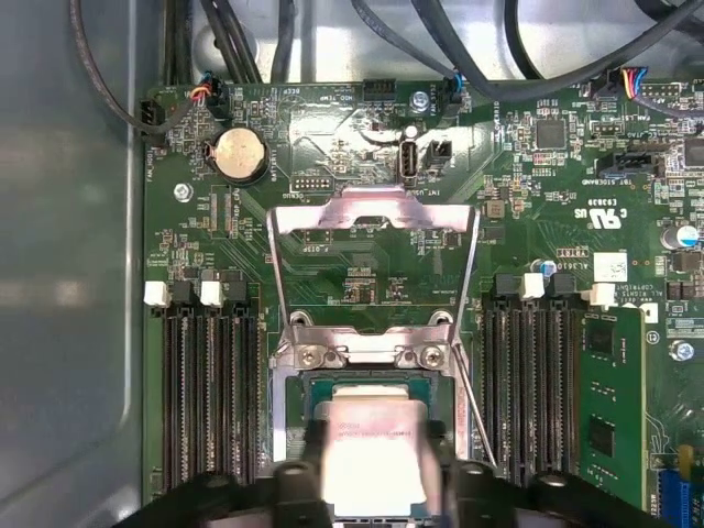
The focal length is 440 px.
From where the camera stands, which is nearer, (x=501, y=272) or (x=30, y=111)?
(x=30, y=111)

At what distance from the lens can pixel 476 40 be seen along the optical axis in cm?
18.7

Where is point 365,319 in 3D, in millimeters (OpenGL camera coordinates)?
(6, -20, -170)

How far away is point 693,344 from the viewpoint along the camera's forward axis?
16.7 cm

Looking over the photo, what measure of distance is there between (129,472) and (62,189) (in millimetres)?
108

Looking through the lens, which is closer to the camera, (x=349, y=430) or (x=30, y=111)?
(x=30, y=111)

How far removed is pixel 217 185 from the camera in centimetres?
17.4

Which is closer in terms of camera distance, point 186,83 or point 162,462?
point 162,462

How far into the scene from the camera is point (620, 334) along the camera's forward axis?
14.2 cm

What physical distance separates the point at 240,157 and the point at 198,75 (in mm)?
55

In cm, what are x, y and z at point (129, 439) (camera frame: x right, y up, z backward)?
(-8.4, -6.5, -16.6)

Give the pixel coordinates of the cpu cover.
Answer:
[375, 209]

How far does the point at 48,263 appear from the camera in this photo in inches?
4.88

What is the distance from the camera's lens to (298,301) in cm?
17.1

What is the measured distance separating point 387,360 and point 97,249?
0.109m

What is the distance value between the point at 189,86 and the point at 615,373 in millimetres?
191

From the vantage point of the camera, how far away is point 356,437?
0.155m

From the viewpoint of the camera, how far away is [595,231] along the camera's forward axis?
170 millimetres
